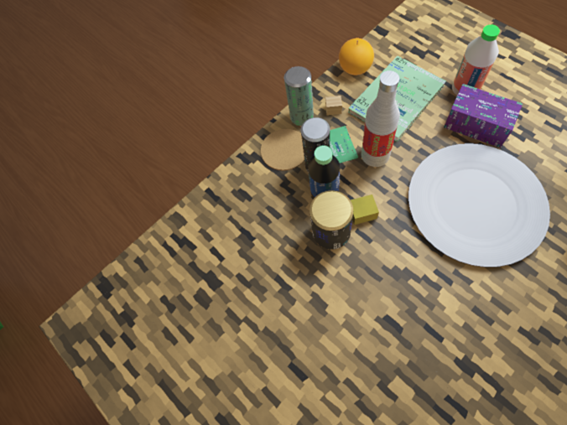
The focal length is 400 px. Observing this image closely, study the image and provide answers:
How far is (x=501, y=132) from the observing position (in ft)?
2.510

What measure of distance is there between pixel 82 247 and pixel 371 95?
1421mm

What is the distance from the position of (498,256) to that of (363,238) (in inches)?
9.55

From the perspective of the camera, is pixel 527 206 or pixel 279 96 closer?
pixel 527 206

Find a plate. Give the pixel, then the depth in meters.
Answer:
[479, 204], 0.756 meters

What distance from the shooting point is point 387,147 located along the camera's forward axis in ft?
2.486

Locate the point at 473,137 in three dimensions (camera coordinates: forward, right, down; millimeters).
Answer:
(816, 400, -159)

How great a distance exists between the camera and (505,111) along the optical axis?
76.4 cm

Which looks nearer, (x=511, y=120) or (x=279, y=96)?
(x=511, y=120)

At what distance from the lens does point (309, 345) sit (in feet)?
2.282

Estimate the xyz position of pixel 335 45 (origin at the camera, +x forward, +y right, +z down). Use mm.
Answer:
(2050, 272, -876)

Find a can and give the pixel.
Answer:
(331, 219)

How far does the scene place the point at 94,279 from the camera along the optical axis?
79.0cm

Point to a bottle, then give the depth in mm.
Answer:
(324, 171), 697 mm

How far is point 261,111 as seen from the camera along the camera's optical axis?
1.929 metres

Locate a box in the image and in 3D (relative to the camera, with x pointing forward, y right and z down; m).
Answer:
(483, 116), at (0.766, 0.397, -0.191)

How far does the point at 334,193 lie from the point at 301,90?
22.8 centimetres

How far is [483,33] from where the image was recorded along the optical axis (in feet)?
2.389

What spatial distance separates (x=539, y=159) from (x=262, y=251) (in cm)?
58.9

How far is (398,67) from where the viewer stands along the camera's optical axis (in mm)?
896
